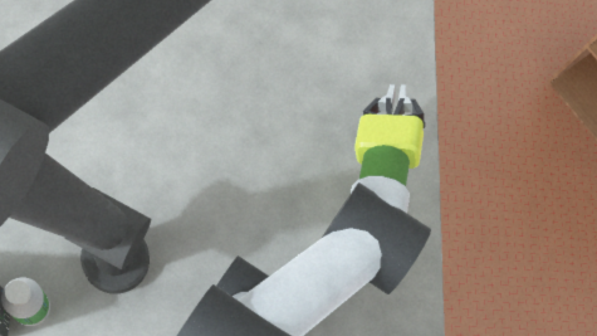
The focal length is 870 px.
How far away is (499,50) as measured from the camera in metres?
2.170

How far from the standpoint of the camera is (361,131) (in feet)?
3.884

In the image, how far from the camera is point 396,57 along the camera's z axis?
4.547ft

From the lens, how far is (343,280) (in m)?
1.011

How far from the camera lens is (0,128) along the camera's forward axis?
45.1 cm

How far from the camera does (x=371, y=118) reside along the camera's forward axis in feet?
3.910

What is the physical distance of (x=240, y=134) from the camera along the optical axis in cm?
130.6

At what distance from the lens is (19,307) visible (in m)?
1.077

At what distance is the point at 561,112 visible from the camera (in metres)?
2.144
